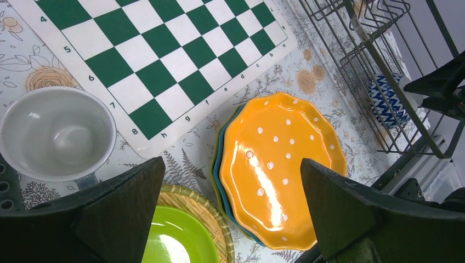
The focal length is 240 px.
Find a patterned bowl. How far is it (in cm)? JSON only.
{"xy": [378, 104], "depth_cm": 45.4}
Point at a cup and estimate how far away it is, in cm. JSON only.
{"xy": [58, 127], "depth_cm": 23.5}
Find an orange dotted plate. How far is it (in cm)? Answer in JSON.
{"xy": [279, 132], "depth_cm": 31.4}
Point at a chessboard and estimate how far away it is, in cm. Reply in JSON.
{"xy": [163, 56], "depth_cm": 30.0}
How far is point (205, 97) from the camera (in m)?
0.318
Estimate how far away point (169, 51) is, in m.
0.305
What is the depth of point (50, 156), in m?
0.228
